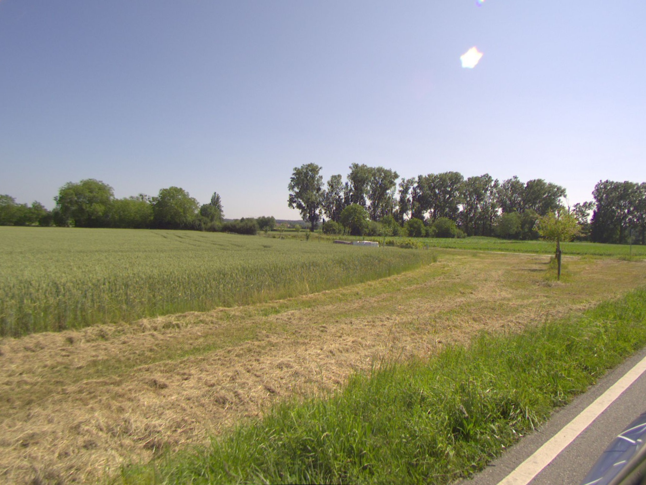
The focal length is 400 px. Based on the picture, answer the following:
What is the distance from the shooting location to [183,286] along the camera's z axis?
962 cm

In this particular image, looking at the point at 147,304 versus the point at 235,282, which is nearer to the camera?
the point at 147,304

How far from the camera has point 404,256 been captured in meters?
24.2

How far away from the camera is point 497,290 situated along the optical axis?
1558 centimetres

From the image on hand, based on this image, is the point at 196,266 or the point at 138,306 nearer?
the point at 138,306

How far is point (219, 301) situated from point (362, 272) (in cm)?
790

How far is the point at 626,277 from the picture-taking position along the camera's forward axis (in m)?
21.4

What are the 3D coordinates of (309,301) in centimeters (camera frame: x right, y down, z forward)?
(-37, 162, 1142)

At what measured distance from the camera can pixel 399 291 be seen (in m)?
14.1

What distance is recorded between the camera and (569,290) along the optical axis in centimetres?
1667

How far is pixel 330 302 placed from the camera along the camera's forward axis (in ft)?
38.0

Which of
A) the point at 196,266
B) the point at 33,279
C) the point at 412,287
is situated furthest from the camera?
the point at 412,287

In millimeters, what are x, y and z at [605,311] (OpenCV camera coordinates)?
(5427, 1277, 7939)

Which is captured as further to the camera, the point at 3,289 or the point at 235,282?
the point at 235,282

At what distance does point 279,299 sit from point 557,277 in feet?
49.6

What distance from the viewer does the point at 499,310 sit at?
10790mm

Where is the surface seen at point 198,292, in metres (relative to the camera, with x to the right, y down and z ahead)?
(-3.05, 1.18, 9.73)

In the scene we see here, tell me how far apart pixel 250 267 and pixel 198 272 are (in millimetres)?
1785

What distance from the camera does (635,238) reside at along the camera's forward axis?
35.5 m

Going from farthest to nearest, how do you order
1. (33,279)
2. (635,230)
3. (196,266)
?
1. (635,230)
2. (196,266)
3. (33,279)

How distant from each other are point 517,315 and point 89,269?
11.4 metres

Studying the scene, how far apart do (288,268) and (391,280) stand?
4.93 meters

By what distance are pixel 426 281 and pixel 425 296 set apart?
4.49m
